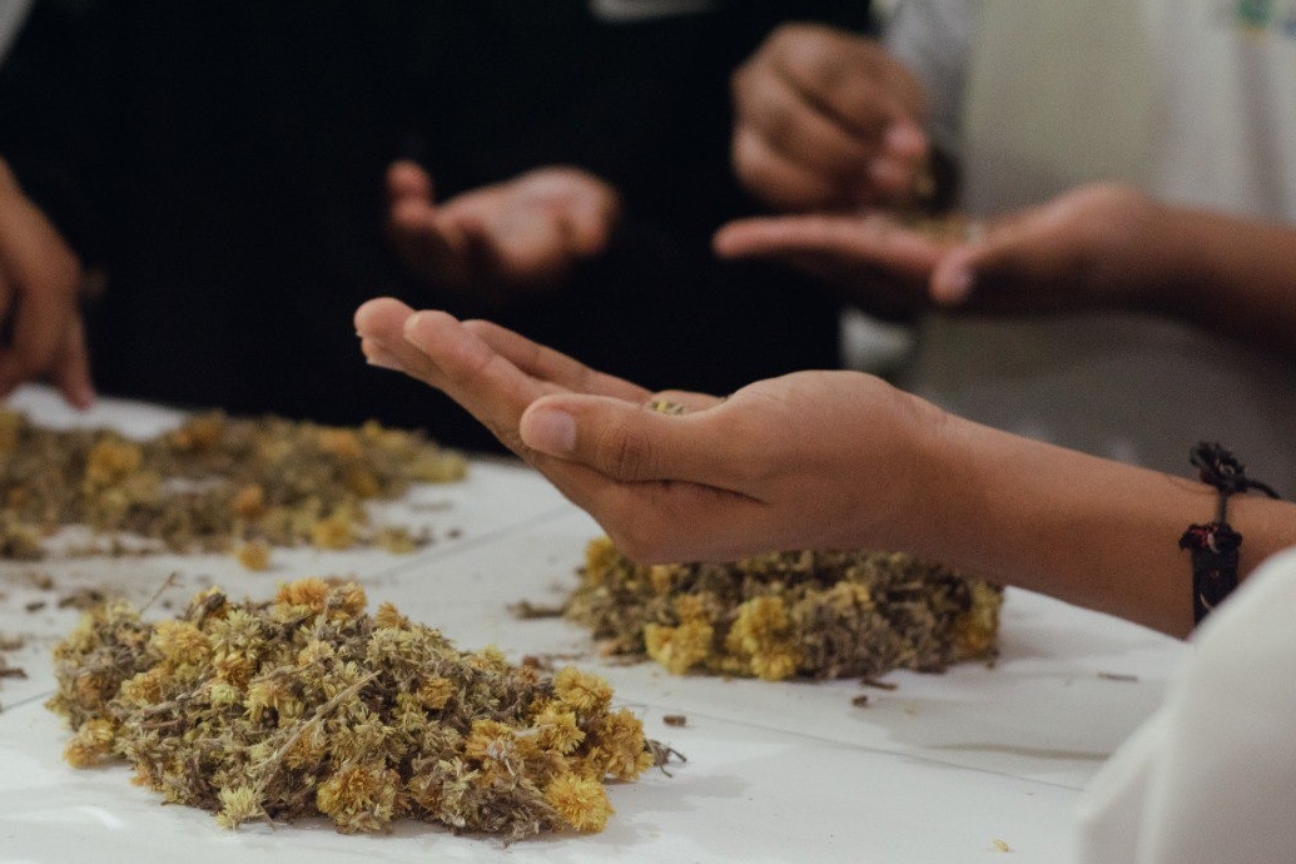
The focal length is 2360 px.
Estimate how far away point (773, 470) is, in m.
0.652
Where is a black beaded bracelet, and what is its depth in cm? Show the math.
Pixel: (1217, 532)
Endpoints: (1200, 624), (1226, 450)
Apparent size = sqrt((1226 - 1200)^2 + (624 - 450)^2) = 176 px
Real size ≈ 5.0 cm
Depth = focal length * real size / apparent size = 2360 * 5.0 / 176 = 67.0 cm
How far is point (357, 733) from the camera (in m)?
0.623
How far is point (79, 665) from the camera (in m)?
0.689
